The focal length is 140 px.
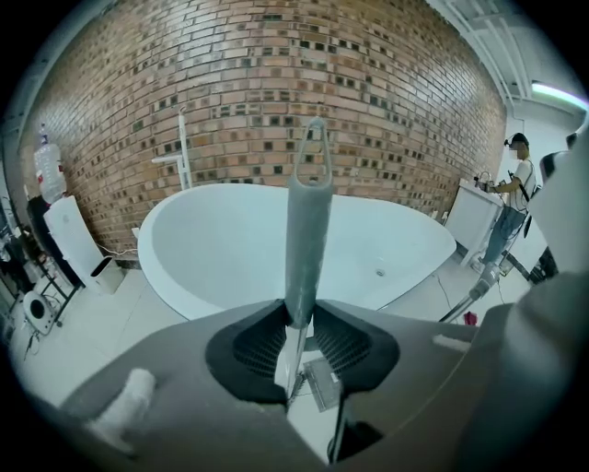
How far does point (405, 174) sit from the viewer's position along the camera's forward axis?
0.773 metres

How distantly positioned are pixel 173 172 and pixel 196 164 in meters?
0.152

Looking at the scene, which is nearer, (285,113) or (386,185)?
(285,113)

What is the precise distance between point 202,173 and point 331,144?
2.238 ft

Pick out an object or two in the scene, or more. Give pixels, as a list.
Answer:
- white bathtub (183, 276)
- person (517, 194)

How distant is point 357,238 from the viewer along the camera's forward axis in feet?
2.788

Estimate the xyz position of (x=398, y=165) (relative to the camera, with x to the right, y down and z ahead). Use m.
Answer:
(0.649, -0.439, 0.732)

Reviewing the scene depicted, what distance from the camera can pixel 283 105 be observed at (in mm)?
496

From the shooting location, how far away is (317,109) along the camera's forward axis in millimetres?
523

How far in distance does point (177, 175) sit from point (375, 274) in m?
1.307

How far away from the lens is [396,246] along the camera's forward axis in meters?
0.757

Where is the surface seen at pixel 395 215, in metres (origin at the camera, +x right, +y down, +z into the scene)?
(0.607, -0.111, 0.758)

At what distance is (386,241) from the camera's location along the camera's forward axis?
2.617ft

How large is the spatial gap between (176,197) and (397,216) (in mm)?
1070

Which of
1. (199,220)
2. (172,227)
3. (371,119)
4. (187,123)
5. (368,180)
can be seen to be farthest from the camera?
(368,180)

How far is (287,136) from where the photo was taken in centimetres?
58.1

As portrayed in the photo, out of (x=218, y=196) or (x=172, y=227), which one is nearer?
(x=172, y=227)

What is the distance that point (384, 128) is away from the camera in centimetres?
59.8
